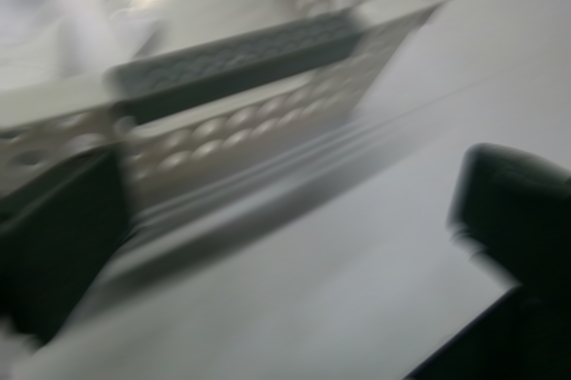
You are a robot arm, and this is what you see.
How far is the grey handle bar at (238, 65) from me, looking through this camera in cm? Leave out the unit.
9.0
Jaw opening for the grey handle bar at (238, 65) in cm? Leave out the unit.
1.4
